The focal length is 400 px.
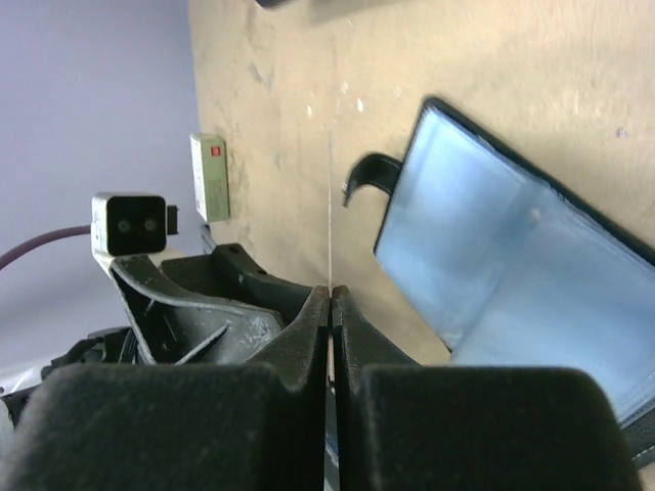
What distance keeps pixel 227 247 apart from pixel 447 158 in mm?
177

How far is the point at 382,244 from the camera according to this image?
9.27 inches

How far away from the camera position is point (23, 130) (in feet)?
1.88

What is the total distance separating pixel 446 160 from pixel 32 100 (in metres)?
0.64

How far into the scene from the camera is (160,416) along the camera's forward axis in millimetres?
32

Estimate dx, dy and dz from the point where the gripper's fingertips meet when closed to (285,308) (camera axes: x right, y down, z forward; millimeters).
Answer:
(-28, 18, 90)

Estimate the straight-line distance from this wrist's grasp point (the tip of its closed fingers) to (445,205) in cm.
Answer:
7.3

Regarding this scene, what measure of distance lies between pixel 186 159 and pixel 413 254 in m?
0.59

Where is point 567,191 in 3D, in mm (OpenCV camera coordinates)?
(83, -21, 142)

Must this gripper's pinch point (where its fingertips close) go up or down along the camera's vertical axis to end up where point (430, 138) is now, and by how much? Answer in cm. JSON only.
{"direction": "up", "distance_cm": 6.8}

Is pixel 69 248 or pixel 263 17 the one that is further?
pixel 69 248

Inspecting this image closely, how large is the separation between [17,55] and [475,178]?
26.21 inches

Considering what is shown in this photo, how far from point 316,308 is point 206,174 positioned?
1.525 feet

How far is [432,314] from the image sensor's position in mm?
207

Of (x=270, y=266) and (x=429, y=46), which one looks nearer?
(x=429, y=46)

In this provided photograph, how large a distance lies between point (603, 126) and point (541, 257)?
0.156 feet

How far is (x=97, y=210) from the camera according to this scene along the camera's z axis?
265 millimetres

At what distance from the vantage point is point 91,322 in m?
0.71

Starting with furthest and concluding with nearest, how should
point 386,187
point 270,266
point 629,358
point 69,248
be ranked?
point 69,248, point 270,266, point 386,187, point 629,358

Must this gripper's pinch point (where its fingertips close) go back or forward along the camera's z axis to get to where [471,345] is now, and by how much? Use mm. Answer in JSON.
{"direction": "forward", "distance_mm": 38}

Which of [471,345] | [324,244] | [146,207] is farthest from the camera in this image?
[324,244]

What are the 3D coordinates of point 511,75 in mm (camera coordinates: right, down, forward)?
(69, -68, 155)

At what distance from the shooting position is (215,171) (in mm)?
539

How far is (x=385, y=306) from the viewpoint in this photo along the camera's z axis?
10.29 inches

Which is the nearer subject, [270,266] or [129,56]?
[270,266]

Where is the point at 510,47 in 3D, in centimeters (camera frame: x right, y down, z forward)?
(6.8, -7.8, 15.3)

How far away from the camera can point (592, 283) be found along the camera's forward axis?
13.1 cm
